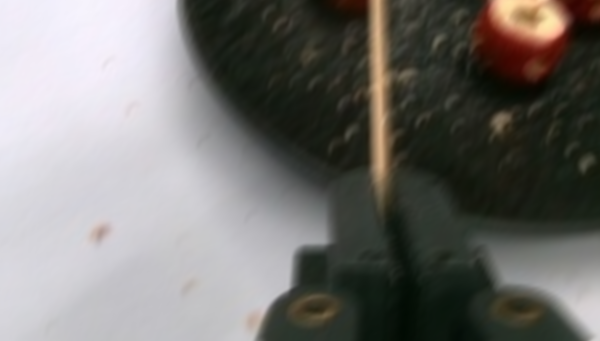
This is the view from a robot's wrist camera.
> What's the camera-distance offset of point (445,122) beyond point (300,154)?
Around 0.024 m deeper.
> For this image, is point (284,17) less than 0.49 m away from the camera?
yep
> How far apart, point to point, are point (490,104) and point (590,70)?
0.043 m
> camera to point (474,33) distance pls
0.194 m or so.
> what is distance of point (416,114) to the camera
Approximately 0.185 m.
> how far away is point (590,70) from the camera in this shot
Estimated at 0.201 m.
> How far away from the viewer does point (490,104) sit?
Maybe 0.190 m.
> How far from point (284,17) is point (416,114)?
0.060 m or so.
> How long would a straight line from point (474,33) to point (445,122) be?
Somewhere around 0.035 m.
